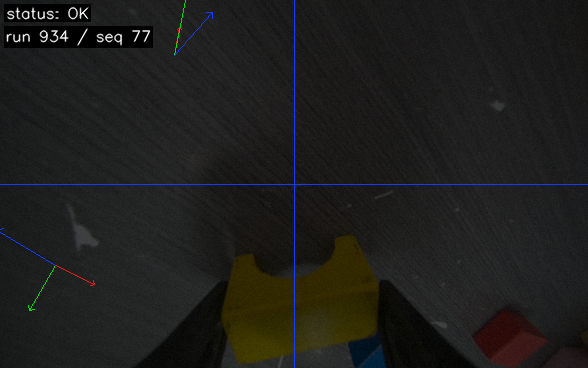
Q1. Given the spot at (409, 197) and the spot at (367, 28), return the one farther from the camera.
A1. the spot at (409, 197)

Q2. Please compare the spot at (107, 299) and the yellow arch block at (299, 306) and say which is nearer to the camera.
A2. the yellow arch block at (299, 306)

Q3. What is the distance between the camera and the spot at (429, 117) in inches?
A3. 3.2in

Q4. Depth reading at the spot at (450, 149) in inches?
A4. 3.5in

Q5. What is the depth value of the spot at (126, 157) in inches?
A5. 2.9in

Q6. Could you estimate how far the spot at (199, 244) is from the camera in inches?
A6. 3.5in

